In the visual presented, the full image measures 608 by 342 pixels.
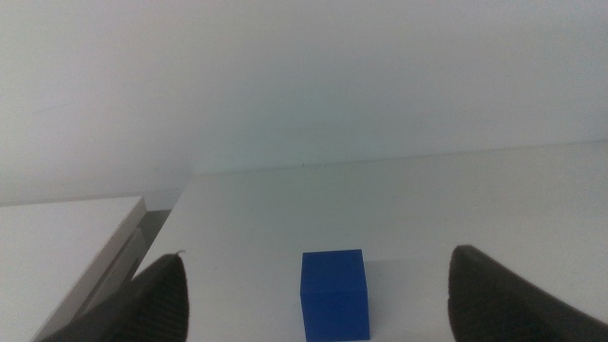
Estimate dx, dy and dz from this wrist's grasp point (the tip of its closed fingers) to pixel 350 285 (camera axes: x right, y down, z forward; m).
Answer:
(0.030, 0.052, 0.192)

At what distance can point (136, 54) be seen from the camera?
56.7cm

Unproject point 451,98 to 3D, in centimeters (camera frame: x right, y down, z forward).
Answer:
(20.1, -9.9, 58.5)

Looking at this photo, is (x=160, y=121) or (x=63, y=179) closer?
(x=160, y=121)

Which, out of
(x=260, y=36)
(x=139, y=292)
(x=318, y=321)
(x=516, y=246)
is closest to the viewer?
(x=139, y=292)

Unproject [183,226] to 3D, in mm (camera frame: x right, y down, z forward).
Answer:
(-144, 67, 518)

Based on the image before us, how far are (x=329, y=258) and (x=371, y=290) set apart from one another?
7.2 centimetres

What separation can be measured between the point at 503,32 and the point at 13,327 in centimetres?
62.0

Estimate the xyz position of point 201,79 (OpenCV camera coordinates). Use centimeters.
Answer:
(-13.7, -12.4, 58.0)

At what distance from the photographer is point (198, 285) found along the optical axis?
1.364ft

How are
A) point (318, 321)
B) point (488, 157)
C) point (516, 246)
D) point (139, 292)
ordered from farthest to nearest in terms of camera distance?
1. point (488, 157)
2. point (516, 246)
3. point (318, 321)
4. point (139, 292)

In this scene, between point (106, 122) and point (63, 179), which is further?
point (63, 179)

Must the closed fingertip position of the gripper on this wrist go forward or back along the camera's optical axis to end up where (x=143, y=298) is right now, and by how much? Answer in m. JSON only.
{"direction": "back", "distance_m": 0.028}

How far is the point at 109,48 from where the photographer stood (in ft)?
1.852

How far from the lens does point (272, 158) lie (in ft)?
2.067

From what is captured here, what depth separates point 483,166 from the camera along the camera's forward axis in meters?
0.579

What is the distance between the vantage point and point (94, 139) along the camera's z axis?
62.3 centimetres

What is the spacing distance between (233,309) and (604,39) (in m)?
0.555

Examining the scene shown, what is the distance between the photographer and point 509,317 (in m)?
0.088

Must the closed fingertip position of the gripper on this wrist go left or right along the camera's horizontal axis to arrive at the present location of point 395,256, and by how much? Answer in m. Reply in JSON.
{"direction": "right", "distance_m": 0.087}

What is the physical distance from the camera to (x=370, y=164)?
0.617m

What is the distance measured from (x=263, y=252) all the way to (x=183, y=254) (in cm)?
8.8

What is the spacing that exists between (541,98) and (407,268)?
1.114ft

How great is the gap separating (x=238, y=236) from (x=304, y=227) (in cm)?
7.5

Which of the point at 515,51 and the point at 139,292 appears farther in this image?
the point at 515,51

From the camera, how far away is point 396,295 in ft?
1.237

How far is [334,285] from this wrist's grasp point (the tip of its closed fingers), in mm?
202
